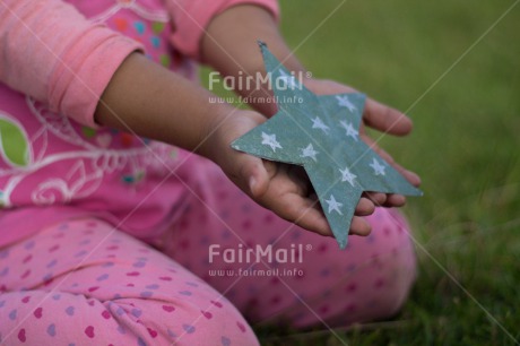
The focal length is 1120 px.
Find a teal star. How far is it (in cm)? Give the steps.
Pixel: (322, 147)
Endpoints: (259, 43), (410, 195)
Apparent size = sqrt((410 - 259)^2 + (195 - 43)^2) = 214 px
True size: about 12.5 cm
Depth = focal length * true size / apparent size = 1120 * 12.5 / 214 = 65.4 cm
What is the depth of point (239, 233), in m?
0.794
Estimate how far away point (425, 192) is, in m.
0.943
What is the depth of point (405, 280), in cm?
78.9
